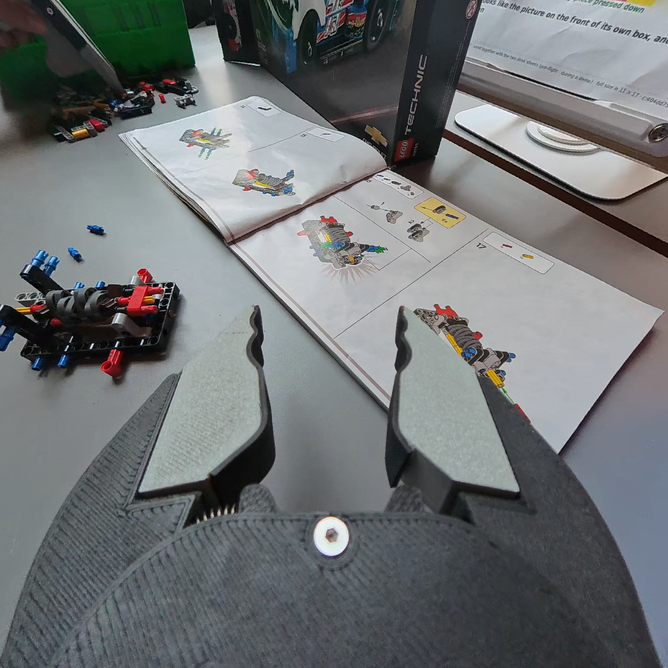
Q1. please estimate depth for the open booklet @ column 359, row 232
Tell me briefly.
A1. Along the camera's viewing axis, the open booklet @ column 359, row 232 is 256 mm out.

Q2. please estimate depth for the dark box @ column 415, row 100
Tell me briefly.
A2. Along the camera's viewing axis, the dark box @ column 415, row 100 is 272 mm out.

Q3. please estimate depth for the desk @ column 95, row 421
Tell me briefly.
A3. Along the camera's viewing axis, the desk @ column 95, row 421 is 169 mm out.

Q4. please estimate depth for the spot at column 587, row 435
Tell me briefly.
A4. Along the camera's viewing axis, the spot at column 587, row 435 is 168 mm out.

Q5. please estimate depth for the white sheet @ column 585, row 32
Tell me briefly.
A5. Along the camera's viewing axis, the white sheet @ column 585, row 32 is 238 mm out.

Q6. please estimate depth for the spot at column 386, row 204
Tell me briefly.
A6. Along the camera's viewing axis, the spot at column 386, row 204 is 279 mm out.

